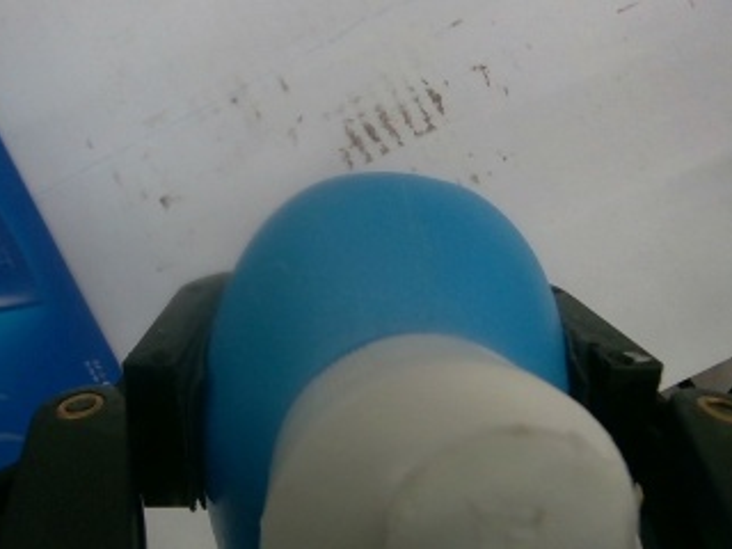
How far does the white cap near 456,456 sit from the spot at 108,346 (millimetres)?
307
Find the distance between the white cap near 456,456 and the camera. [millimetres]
52
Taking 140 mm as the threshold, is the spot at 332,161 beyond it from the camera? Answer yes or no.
Yes
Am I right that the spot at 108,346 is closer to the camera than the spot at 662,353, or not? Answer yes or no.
Yes
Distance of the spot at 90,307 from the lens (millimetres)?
301
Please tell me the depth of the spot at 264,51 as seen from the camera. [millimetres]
299
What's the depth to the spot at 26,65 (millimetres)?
283
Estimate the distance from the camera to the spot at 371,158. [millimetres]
313
